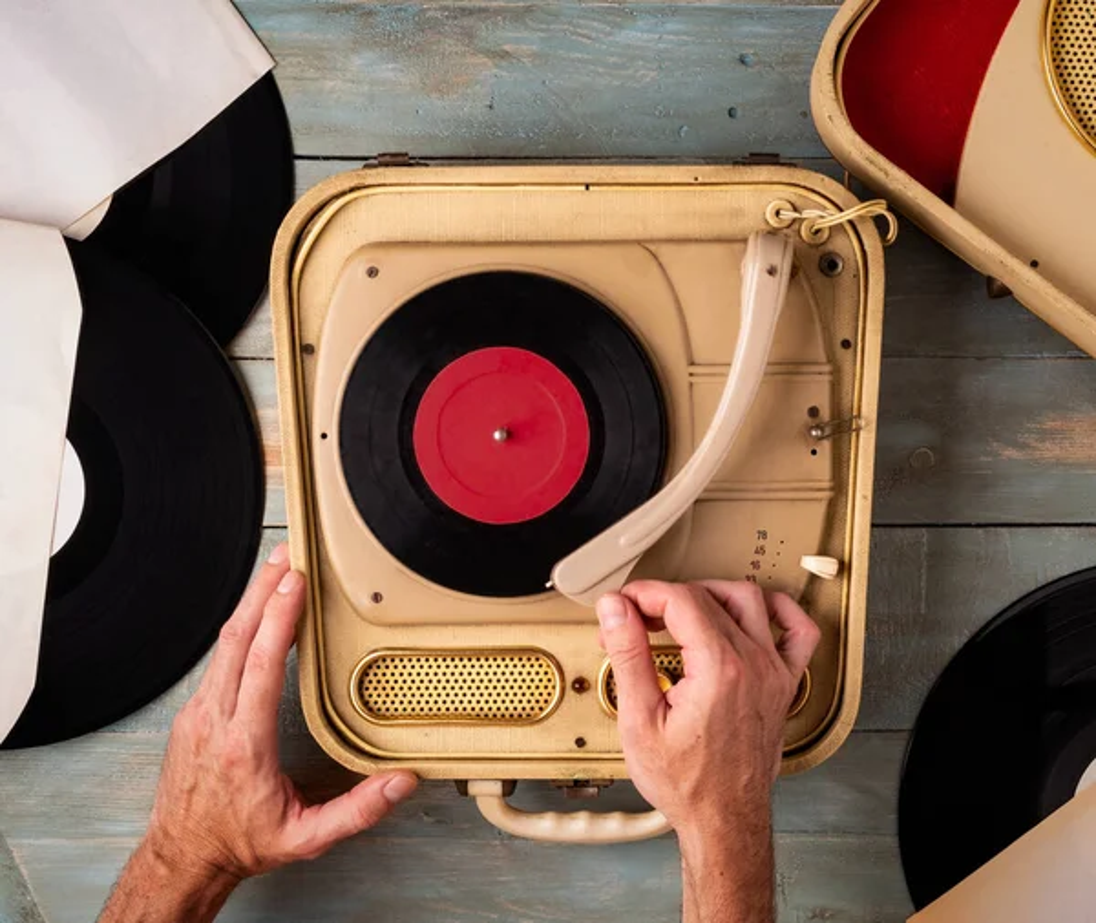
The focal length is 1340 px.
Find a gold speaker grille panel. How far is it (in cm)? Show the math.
Pixel: (457, 686)
Edges: (351, 688), (561, 684)
Size in pixels = √((561 - 351)² + (688 - 684)²) = 210 px
True size ≈ 11.6 cm
Distance = focal length · true size / size in pixels = 1340 · 11.6 / 210 = 74.0 cm
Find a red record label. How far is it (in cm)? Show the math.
Pixel: (501, 435)
Edges: (479, 350), (523, 521)
Size in pixels = √((523 - 479)² + (521 - 350)²) = 177 px
True size ≈ 9.4 cm
Distance = focal length · true size / size in pixels = 1340 · 9.4 / 177 = 71.2 cm
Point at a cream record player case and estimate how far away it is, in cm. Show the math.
Pixel: (726, 527)
Edges: (369, 768), (786, 170)
Size in pixels = √((786 - 369)² + (768 - 170)²) = 729 px
True size ≈ 39.3 cm
Distance = focal length · true size / size in pixels = 1340 · 39.3 / 729 = 72.2 cm
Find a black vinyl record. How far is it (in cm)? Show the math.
Pixel: (455, 339)
Edges: (368, 521), (631, 335)
Size in pixels = √((631 - 368)² + (521 - 335)²) = 322 px
True size ≈ 17.1 cm
Distance = focal length · true size / size in pixels = 1340 · 17.1 / 322 = 71.2 cm
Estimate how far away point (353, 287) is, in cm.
71.2
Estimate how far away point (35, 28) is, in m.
0.780
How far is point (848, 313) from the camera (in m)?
0.727
